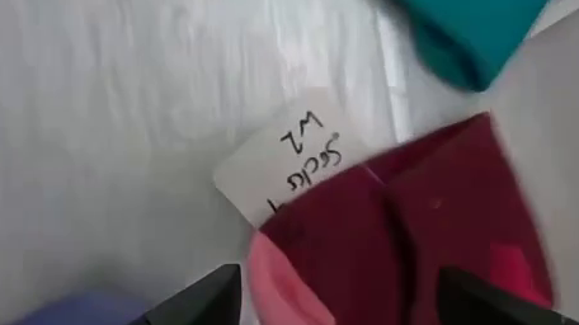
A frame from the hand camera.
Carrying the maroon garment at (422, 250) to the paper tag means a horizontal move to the left in the frame.
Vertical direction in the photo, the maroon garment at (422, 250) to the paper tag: up.
